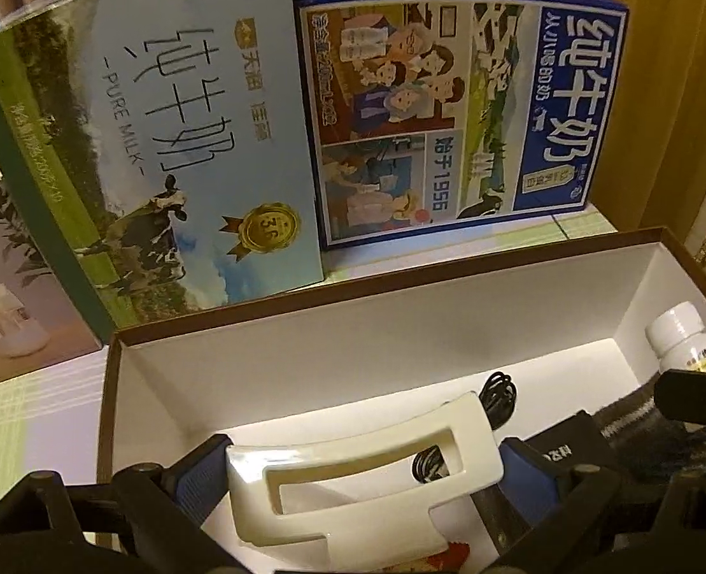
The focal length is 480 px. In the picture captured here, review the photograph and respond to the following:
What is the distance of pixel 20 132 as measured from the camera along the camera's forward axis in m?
0.22

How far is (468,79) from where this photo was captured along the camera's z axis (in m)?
0.34

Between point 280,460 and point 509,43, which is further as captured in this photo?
point 509,43

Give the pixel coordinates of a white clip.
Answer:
(360, 478)

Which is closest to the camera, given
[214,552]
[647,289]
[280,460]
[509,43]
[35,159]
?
[214,552]

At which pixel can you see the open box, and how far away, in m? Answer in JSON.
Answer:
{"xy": [379, 332], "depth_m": 0.269}

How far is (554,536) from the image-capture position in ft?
0.22

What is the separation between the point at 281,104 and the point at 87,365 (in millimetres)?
266

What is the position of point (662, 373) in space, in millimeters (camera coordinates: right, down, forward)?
(121, 31, 155)

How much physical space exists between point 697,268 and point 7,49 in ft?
1.39

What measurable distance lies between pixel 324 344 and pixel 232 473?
5.48 inches

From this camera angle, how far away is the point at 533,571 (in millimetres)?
57

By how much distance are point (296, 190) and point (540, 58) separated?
22.5 centimetres

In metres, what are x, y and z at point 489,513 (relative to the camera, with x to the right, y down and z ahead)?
(0.077, 0.126, 0.237)

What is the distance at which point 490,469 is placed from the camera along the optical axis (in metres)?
0.13

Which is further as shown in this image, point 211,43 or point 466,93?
point 466,93

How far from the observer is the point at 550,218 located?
456 mm

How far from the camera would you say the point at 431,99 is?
34.7 centimetres

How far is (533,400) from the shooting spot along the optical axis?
0.31 meters
